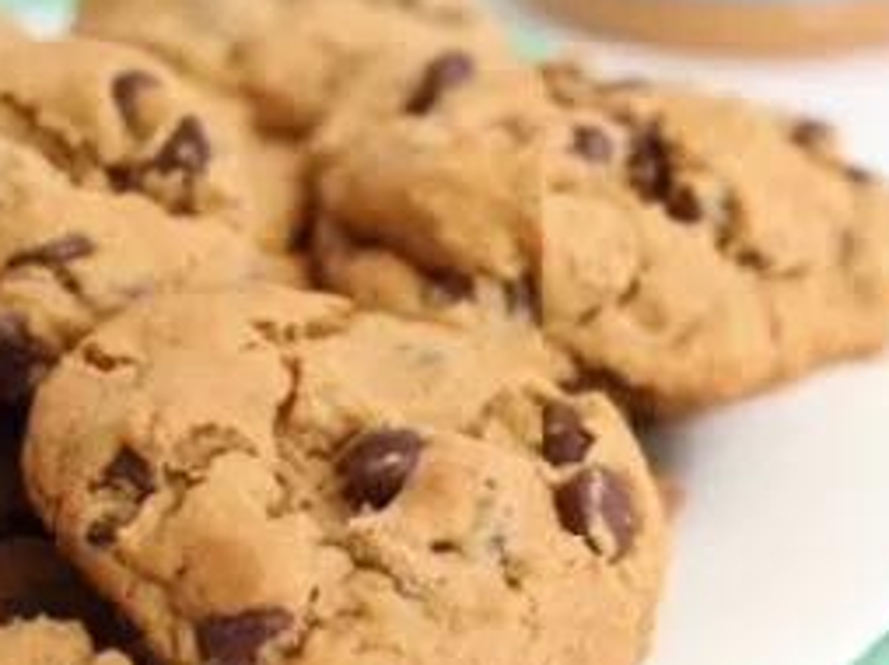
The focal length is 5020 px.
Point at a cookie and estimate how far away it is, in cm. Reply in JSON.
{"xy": [355, 526], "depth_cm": 56.2}
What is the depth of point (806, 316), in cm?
62.8
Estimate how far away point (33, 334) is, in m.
0.593
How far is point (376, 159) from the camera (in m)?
0.618
